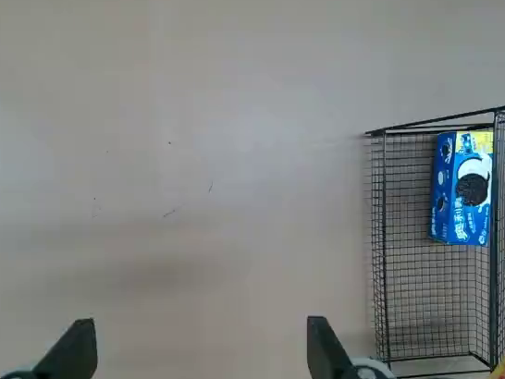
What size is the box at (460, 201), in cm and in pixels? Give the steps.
True size: about 17.0 cm
Endpoints: (458, 243), (464, 131)
Size in pixels = sqrt((464 - 458)^2 + (243 - 131)^2) = 112 px
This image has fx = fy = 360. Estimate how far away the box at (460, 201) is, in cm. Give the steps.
Depth = focal length * true size / size in pixels = 360 * 17.0 / 112 = 54.6 cm
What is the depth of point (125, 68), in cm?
57.6
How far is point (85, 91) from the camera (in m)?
0.578
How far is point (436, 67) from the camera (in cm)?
58.6
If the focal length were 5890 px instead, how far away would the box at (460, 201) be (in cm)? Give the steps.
Depth = focal length * true size / size in pixels = 5890 * 17.0 / 112 = 894.0 cm
